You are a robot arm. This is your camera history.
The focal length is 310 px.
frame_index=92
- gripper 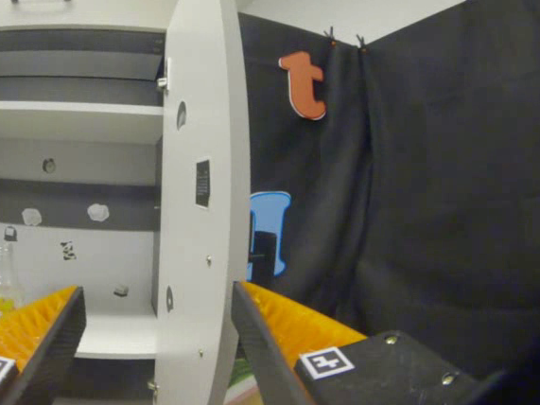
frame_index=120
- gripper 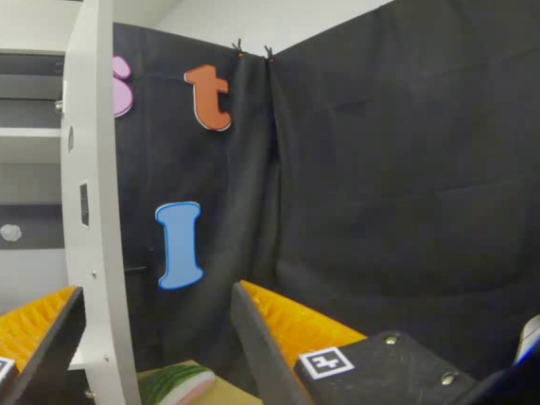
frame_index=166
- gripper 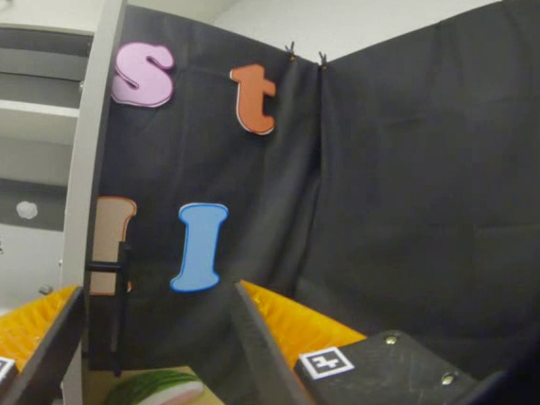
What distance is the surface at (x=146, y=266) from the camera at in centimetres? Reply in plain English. Roughly 79 cm from the viewpoint.
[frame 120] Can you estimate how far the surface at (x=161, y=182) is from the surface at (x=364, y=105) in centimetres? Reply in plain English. approx 67 cm
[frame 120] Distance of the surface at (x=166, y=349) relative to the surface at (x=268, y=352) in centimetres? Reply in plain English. Straight line: 97 cm.
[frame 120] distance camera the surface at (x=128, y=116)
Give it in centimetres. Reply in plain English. Looks like 76 cm.
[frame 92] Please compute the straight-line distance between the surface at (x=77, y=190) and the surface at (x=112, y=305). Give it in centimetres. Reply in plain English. Close to 35 cm.
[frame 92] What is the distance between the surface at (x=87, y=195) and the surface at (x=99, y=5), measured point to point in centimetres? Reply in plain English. 49 cm
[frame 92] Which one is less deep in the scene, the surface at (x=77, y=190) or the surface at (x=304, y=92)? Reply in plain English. The surface at (x=77, y=190) is in front.
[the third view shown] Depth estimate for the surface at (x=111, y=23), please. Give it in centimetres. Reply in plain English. Depth: 16 cm.
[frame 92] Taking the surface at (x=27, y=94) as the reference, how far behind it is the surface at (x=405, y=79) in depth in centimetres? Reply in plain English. Estimated 40 cm.
